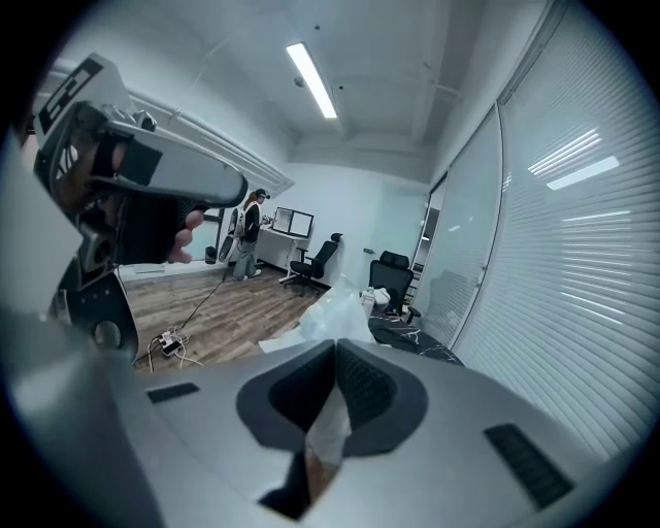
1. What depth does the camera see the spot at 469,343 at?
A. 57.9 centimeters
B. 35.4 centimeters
A
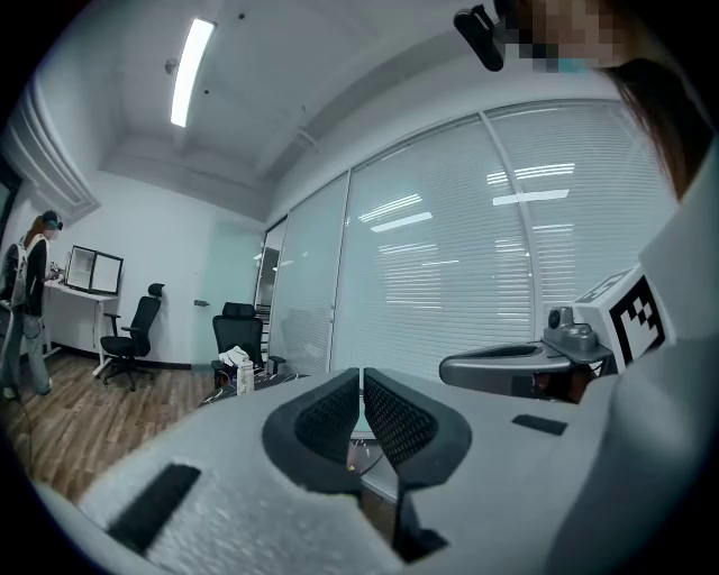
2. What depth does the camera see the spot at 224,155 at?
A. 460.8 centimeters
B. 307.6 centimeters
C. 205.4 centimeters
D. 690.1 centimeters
C
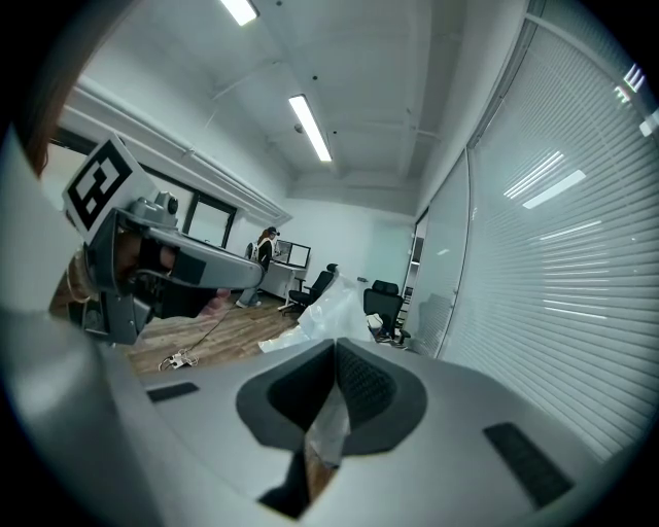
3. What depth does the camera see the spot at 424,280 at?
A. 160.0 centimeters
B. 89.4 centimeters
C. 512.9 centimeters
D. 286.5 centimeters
A
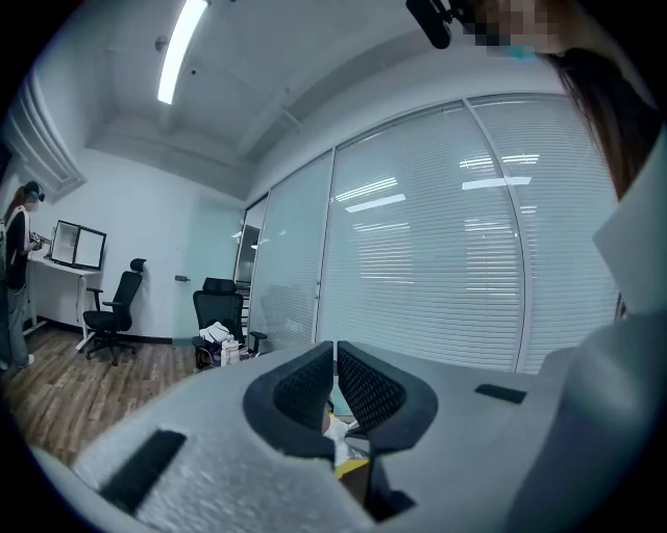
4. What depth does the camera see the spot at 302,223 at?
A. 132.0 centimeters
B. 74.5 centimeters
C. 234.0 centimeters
A
